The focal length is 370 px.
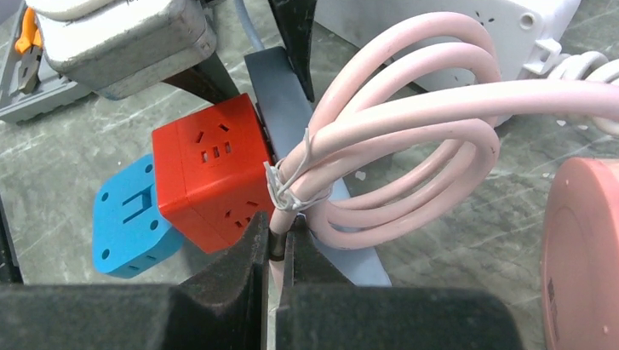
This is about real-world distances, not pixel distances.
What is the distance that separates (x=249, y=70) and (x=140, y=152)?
5.88 inches

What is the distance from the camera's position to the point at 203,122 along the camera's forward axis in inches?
7.65

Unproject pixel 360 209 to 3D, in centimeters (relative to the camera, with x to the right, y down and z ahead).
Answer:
(1.9, 1.3, 14.2)

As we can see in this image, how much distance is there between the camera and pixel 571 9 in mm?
174

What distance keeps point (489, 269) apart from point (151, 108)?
0.294 meters

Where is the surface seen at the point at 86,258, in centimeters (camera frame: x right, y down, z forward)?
(-17.5, 6.6, 28.1)

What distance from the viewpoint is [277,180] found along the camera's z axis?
0.360 ft

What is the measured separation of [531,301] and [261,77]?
0.613ft

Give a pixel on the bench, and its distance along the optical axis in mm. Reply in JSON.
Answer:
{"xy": [483, 230], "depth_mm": 211}

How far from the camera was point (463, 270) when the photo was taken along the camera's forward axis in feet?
0.673

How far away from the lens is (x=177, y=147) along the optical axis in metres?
0.189

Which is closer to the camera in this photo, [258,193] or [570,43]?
[258,193]

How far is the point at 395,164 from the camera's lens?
0.241m

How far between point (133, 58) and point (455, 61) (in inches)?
3.59

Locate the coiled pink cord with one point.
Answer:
(405, 136)

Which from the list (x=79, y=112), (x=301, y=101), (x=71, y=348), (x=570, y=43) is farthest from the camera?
(x=79, y=112)

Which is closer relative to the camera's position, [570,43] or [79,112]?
[570,43]

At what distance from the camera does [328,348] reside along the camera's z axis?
3.0 centimetres

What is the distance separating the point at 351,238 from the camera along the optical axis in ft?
0.452
